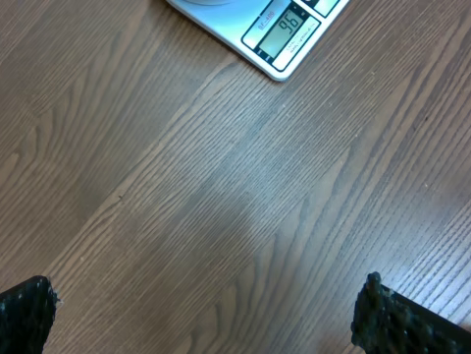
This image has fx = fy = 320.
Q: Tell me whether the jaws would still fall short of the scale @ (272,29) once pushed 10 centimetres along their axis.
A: yes
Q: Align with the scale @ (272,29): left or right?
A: right
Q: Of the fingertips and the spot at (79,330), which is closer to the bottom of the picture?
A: the spot at (79,330)
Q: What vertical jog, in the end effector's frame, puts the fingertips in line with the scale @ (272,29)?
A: up by 6.5 centimetres
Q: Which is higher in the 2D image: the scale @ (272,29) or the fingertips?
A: the scale @ (272,29)
